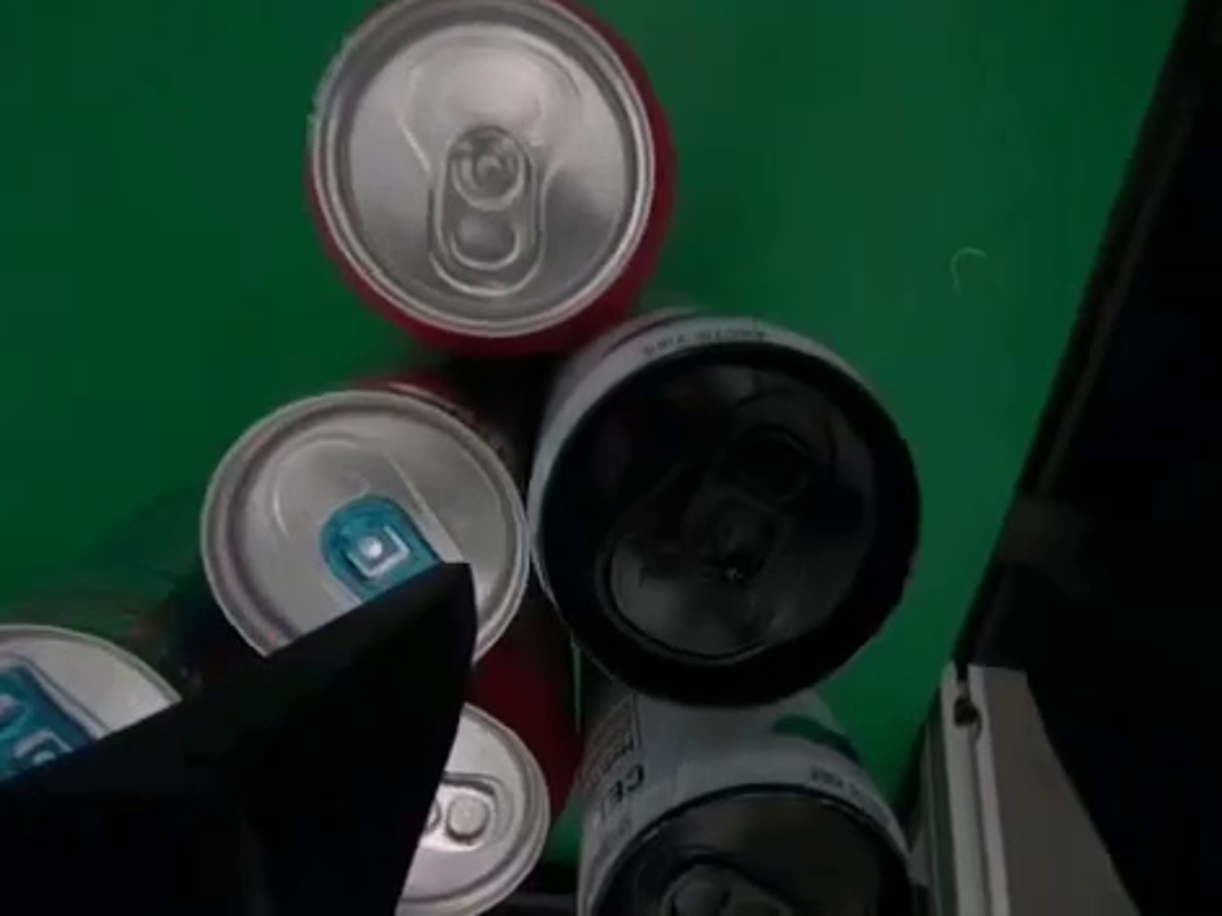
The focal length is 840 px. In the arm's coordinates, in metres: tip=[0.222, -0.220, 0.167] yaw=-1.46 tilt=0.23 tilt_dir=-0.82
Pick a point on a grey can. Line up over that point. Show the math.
Grey can: pixel (11, 694)
Where the gripper would land: (722, 581)
Error right in the image ≈ -0.108 m
Error up in the image ≈ -0.023 m
Image right, in the arm's axes = (cos(yaw), sin(yaw)) = (cos(-1.46), sin(-1.46)) = (0.111, -0.994)
Image up, in the arm's axes = (-sin(yaw), cos(yaw)) = (0.994, 0.111)
Move = error right * image right + error up * image up = -0.108 * (0.111, -0.994) + (-0.023) * (0.994, 0.111) = (-0.035, 0.105) m
New position = tip + move = (0.222, -0.220) + (-0.035, 0.105) = (0.187, -0.115) m
Distance to move = sqrt((-0.035)^2 + 0.105^2) = 0.111 m
Already lined up (within 0.02 m)? 0.111 >= 0.02, so no
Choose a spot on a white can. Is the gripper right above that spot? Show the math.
White can: pixel (738, 810)
Where the gripper would land: (722, 581)
Error right in the image ≈ 0.005 m
Error up in the image ≈ -0.039 m
Image right, in the arm's axes = (cos(yaw), sin(yaw)) = (cos(-1.46), sin(-1.46)) = (0.111, -0.994)
Image up, in the arm's axes = (-sin(yaw), cos(yaw)) = (0.994, 0.111)
Move = error right * image right + error up * image up = 0.005 * (0.111, -0.994) + (-0.039) * (0.994, 0.111) = (-0.038, -0.009) m
New position = tip + move = (0.222, -0.220) + (-0.038, -0.009) = (0.184, -0.229) m
Distance to move = sqrt((-0.038)^2 + (-0.009)^2) = 0.039 m
Lined up (within 0.02 m)? 0.039 >= 0.02, so no
